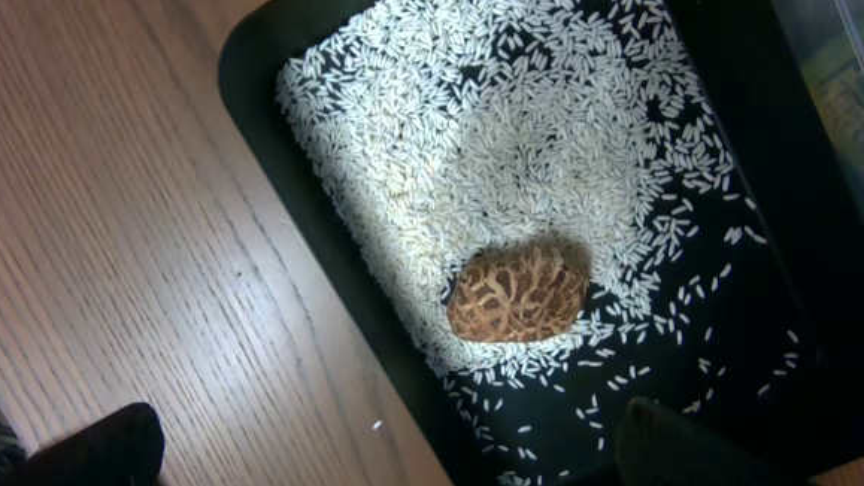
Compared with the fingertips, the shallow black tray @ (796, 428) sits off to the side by 19.0cm to the right.
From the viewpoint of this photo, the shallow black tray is 22.4cm away.
